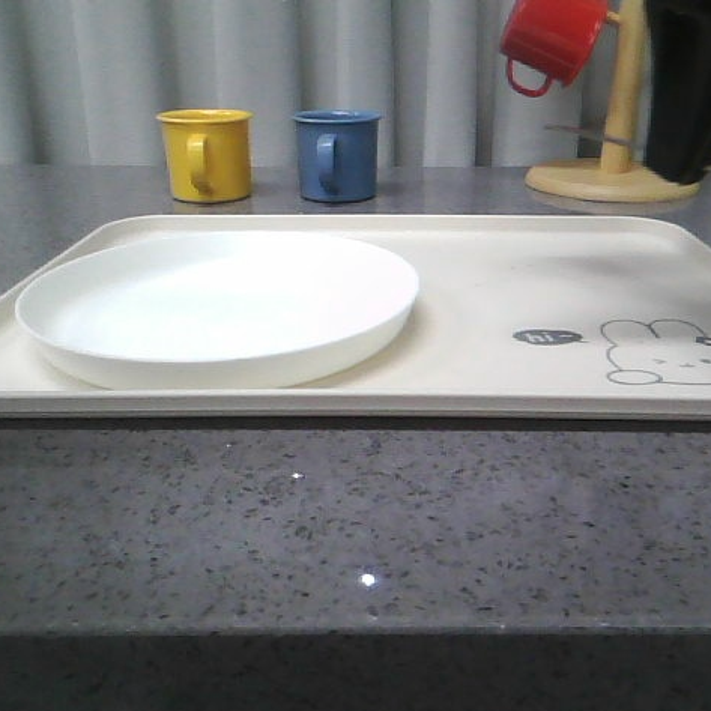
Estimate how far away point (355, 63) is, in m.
0.732
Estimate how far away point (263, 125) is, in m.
0.762
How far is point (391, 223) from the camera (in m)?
0.507
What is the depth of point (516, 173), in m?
0.783
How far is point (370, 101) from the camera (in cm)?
74.7
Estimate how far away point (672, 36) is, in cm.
30.0
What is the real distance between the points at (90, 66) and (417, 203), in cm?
36.5
